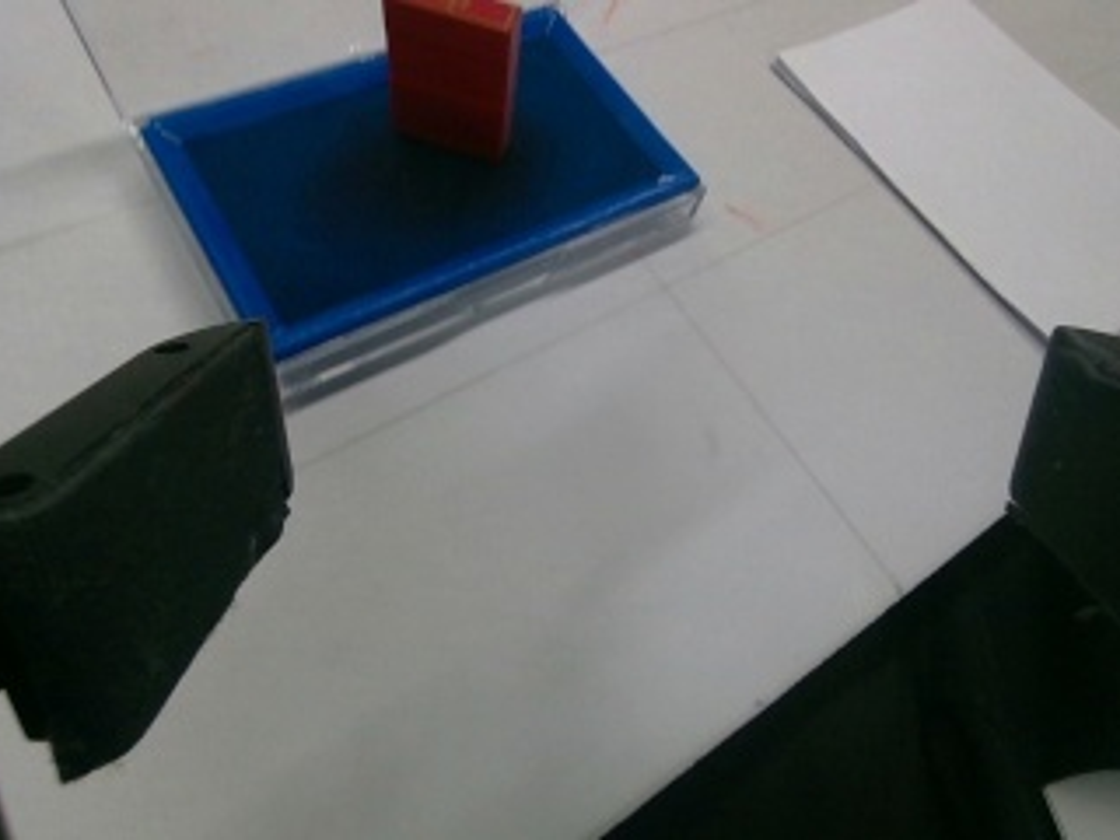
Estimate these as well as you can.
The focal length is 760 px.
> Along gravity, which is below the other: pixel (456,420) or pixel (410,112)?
pixel (456,420)
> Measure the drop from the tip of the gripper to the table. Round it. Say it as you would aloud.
nine centimetres
